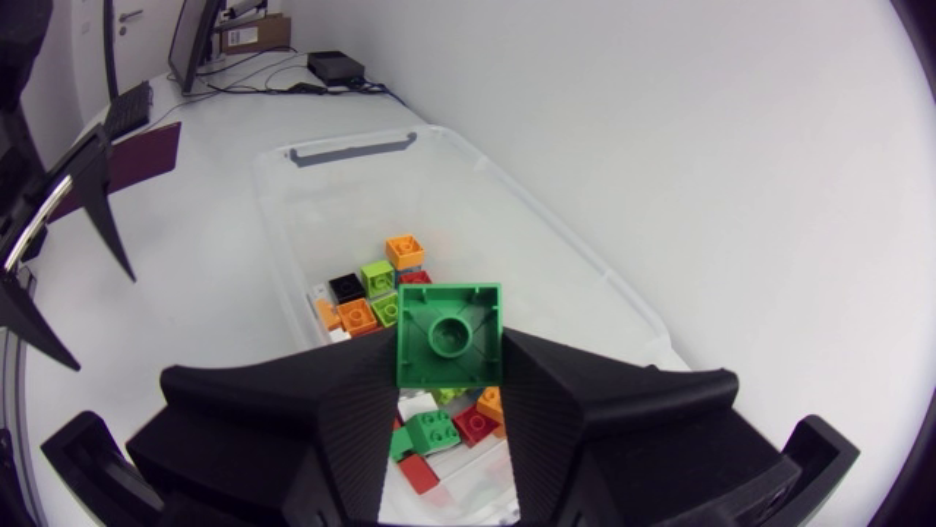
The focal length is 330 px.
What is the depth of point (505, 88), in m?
0.551
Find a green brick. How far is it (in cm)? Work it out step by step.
Pixel: (449, 330)
Edges: (448, 284), (448, 387)
Span in the image = 387 - 284 = 103 px
True span ~ 3.1 cm
Depth = focal length * true span / span in the image = 330 * 3.1 / 103 = 9.9 cm
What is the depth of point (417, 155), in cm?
31.3
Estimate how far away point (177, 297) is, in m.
0.285
